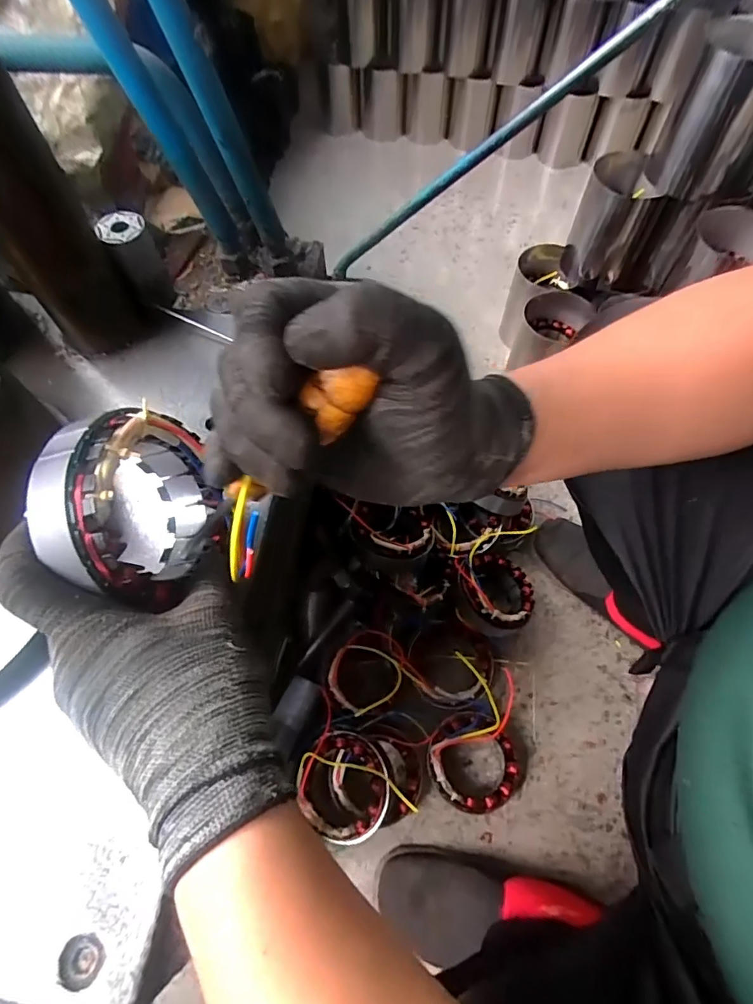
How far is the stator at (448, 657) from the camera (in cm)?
70.3
